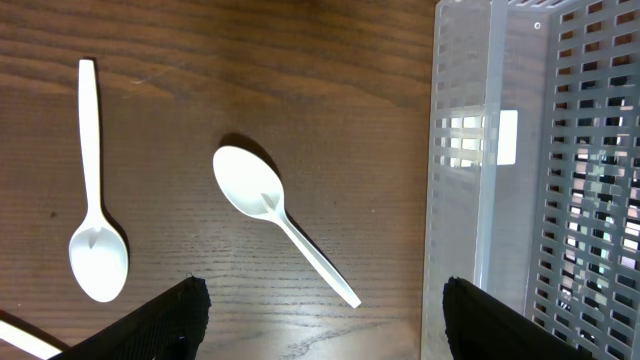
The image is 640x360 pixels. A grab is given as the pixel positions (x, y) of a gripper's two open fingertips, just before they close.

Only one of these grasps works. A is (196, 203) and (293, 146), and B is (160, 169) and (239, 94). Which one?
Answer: A

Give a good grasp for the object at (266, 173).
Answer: [[221, 210], [283, 159]]

